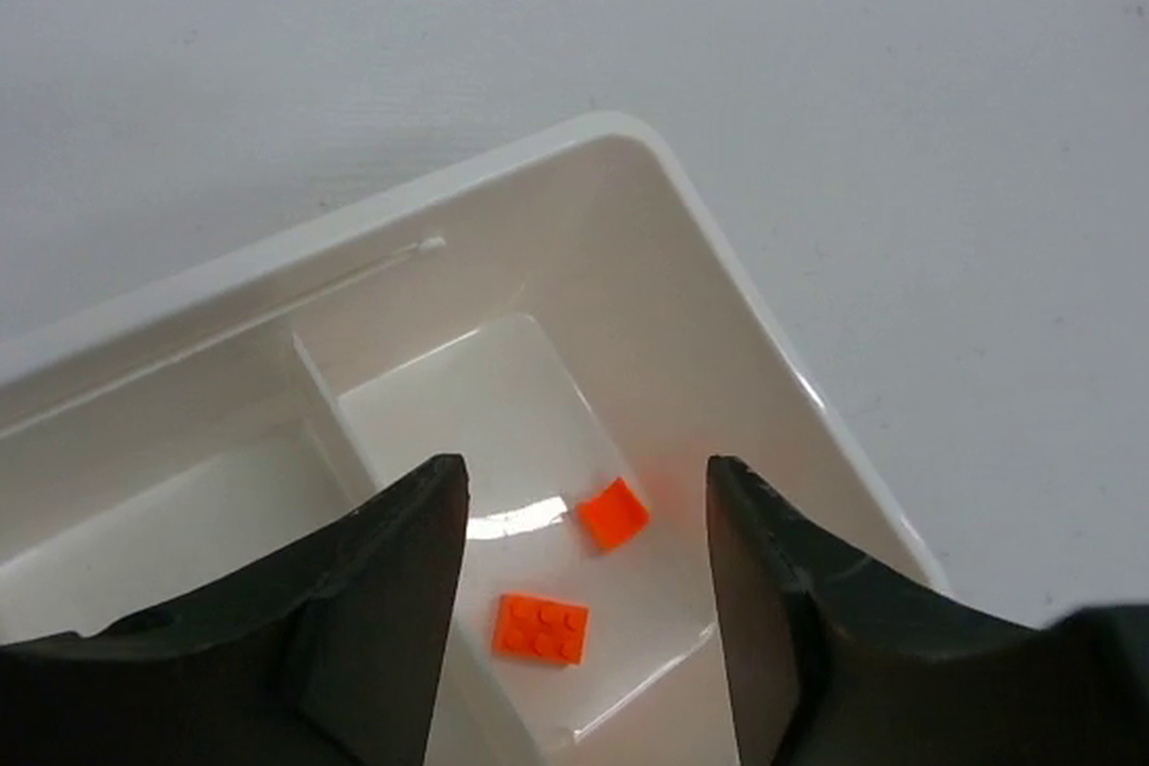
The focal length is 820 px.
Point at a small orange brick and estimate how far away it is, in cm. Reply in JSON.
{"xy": [533, 627], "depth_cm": 22.8}
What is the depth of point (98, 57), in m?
0.246
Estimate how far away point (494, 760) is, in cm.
22.3
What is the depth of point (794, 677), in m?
0.081
